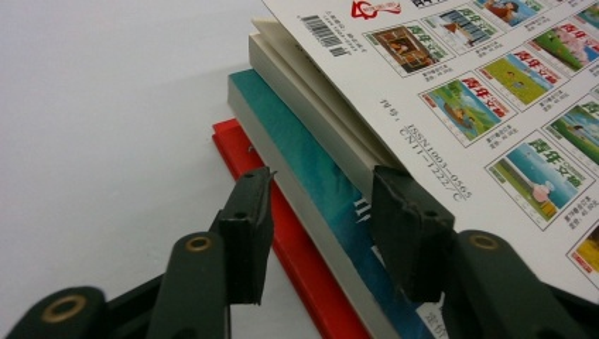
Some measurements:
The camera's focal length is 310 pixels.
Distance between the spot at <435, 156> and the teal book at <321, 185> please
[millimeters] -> around 41 millimeters
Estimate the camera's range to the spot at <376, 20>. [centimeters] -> around 13.8 centimeters
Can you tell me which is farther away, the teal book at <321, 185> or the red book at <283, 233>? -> the red book
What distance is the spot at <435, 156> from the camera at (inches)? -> around 4.0 inches
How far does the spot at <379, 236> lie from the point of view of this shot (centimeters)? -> around 8.9 centimeters
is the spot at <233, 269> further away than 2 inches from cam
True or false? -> true
